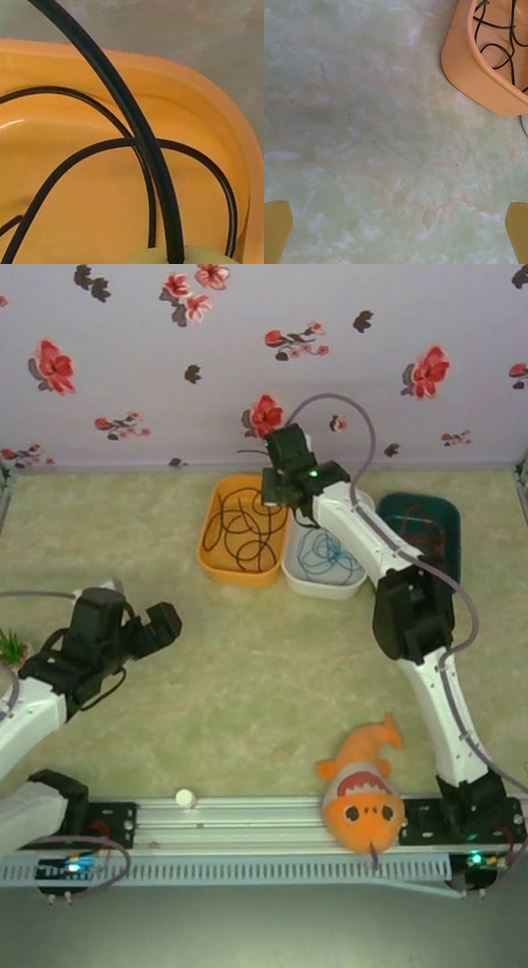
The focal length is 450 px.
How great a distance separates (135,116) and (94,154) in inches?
5.51

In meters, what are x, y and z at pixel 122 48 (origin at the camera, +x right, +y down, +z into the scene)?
(-0.005, -0.045, 0.242)

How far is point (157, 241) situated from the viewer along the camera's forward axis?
0.207 m

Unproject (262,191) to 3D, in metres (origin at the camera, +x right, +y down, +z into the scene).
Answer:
(0.041, 0.019, 0.142)

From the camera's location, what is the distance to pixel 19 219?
0.224 m

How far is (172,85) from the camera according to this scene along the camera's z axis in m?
0.162

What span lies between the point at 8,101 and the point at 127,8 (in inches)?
3.26

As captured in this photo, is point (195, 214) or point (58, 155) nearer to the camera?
point (195, 214)

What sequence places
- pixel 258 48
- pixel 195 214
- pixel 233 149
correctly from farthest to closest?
pixel 258 48
pixel 195 214
pixel 233 149

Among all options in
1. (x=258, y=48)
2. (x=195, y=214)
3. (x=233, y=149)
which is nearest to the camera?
(x=233, y=149)

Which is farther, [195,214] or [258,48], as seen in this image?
[258,48]

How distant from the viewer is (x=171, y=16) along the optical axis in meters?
0.240

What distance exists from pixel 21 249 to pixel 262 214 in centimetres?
12.6

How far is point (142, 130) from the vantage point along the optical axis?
0.085 m

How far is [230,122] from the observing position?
0.149 meters

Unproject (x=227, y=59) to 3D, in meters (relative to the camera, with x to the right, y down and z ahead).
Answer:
(0.049, -0.037, 0.227)

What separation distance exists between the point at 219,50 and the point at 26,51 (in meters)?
0.102

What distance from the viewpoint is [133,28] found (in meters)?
0.244

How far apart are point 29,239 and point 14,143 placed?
0.047 metres

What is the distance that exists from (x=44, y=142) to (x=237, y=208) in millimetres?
101

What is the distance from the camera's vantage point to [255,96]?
220mm

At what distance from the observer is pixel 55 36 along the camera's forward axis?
0.829ft
